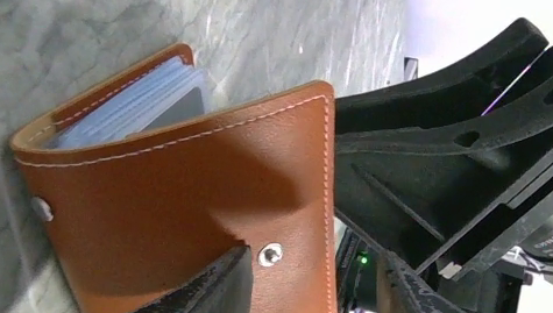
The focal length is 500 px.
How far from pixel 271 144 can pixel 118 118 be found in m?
0.044

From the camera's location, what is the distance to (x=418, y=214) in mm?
198

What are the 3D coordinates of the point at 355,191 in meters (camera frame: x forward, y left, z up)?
(0.203, -0.033, -0.014)

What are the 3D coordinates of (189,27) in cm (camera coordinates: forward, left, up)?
(18.3, 2.9, 4.4)

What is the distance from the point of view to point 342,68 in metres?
0.353

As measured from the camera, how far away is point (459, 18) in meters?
0.560

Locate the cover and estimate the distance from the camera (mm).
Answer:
(181,197), 136 mm

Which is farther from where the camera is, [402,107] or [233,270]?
[402,107]

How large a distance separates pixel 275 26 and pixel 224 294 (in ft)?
0.551

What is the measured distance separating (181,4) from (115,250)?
8.6 centimetres

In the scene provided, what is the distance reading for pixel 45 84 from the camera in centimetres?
13.3

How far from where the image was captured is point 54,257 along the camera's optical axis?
0.144 meters

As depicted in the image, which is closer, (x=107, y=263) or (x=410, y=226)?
(x=107, y=263)

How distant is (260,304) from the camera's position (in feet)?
0.538

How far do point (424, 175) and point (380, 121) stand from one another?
42 mm

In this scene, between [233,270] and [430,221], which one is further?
[430,221]

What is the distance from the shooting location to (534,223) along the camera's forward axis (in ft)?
0.606

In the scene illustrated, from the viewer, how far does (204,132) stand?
0.130 meters
